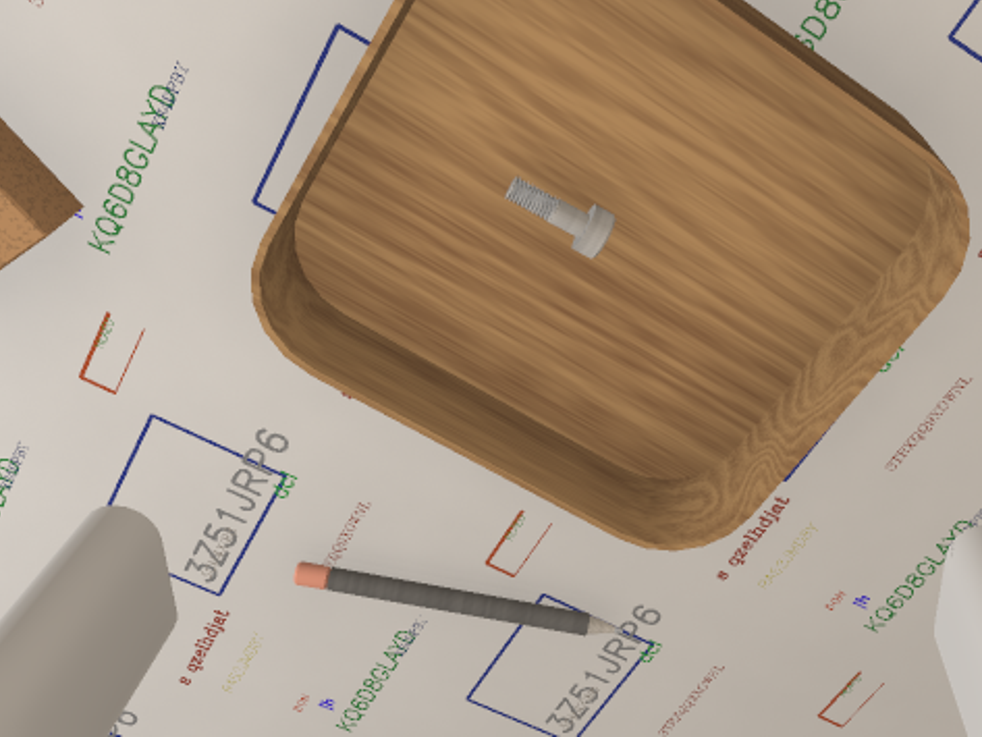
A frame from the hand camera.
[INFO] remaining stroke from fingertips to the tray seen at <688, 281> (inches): 9.3
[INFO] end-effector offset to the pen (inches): 2.6 left, then 7.3 down, then 9.2 forward
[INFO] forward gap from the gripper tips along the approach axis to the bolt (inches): 8.7
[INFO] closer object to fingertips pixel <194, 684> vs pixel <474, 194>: pixel <474, 194>
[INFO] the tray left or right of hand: right
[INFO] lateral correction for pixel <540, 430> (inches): 1.2 left
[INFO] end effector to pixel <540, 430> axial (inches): 9.1
